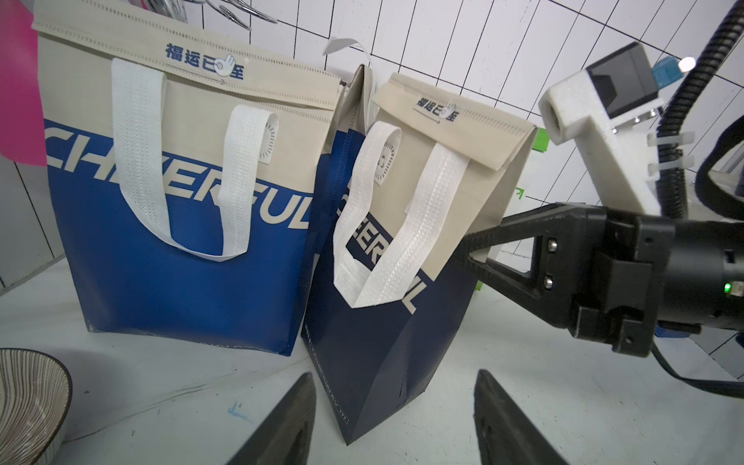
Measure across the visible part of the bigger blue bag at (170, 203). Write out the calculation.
Physical size ≈ 22.4 cm
Edges: (154, 335), (192, 27)
Size in the image = √((192 - 154)² + (335 - 27)²) = 310 px
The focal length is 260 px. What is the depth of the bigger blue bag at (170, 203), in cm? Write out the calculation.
Depth = focal length · physical size / size in the image = 260 · 22.4 / 310 = 18.8 cm
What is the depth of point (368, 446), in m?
0.232
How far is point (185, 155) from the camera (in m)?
0.174
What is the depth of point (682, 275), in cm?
11.9
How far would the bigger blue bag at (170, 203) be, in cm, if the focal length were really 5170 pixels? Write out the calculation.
Depth = focal length · physical size / size in the image = 5170 · 22.4 / 310 = 373.6 cm
